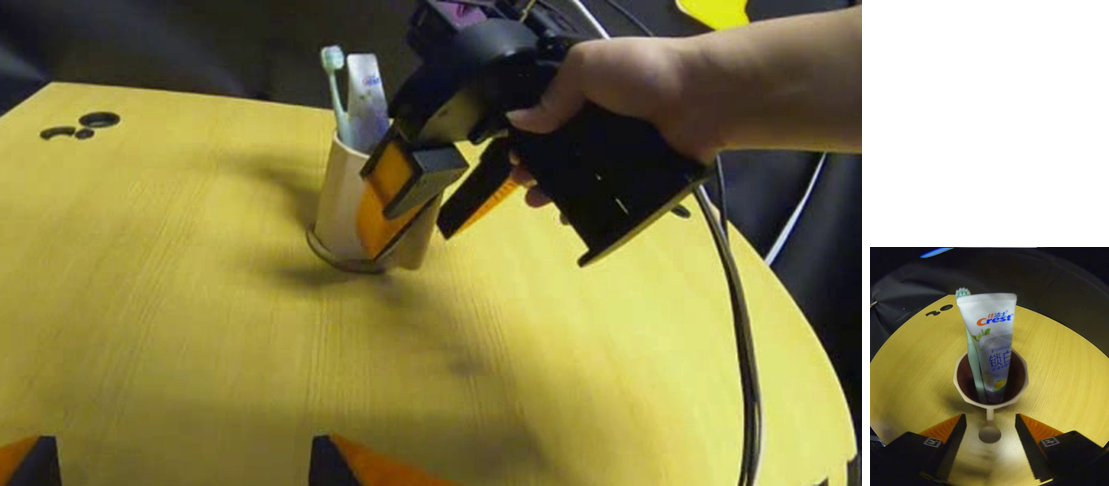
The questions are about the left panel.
Between the spot at (521,449) and the spot at (298,224), the one that lies farther from the camera is the spot at (298,224).
From the lens, the cup seen at (340,198) is about 391 mm away.
Straight-line distance, the cup seen at (340,198) to the spot at (521,449): 245 mm.
The estimated depth of the spot at (410,281) from the camera is 433 mm.
From the camera's viewpoint, the farther of the spot at (292,429) and the spot at (535,293) is the spot at (535,293).
Looking through the camera, the spot at (253,64) is about 629 mm away.
